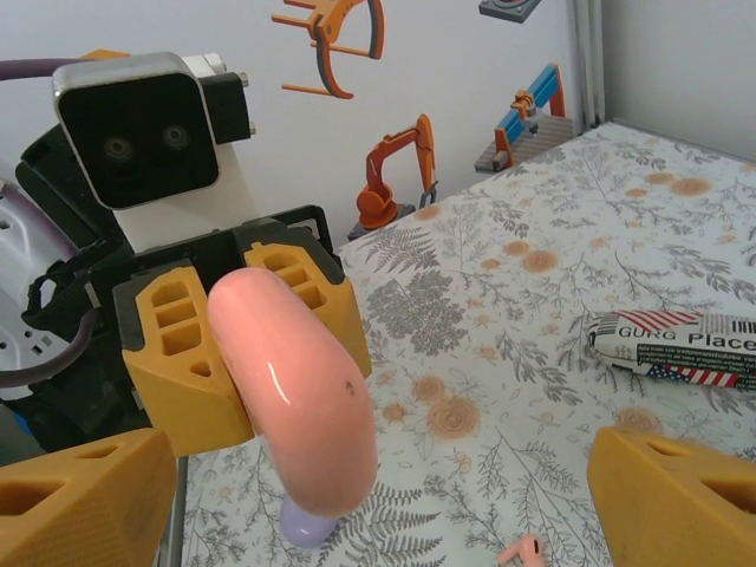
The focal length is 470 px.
Turn the image a quarter turn anticlockwise: which of the flag-patterned packet at x=704, y=349 or the pink earbud at x=526, y=548 is then nearer the right-hand edge?
[1] the flag-patterned packet [2] the pink earbud
2
If the photo were rotated 90 degrees clockwise, which would be further right: the flag-patterned packet at x=704, y=349 or the pink earbud at x=526, y=548?
[1] the flag-patterned packet [2] the pink earbud
1
After a horizontal flip of the picture, would the pink earbud at x=526, y=548 sit further to the left or right than the flag-patterned packet at x=704, y=349?
[1] right [2] left
1
